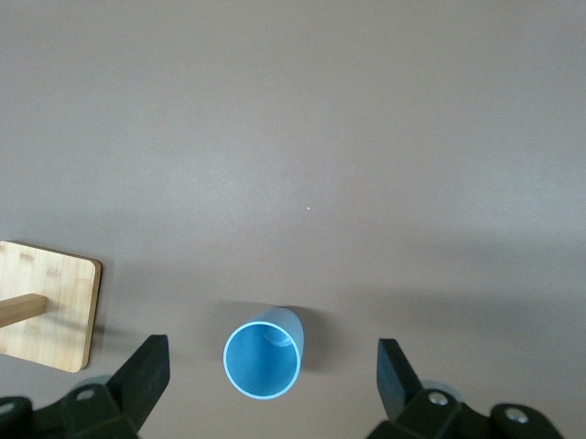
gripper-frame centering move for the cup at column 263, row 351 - left by 3.1 centimetres; down by 12.1 centimetres
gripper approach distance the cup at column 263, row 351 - 26.5 centimetres
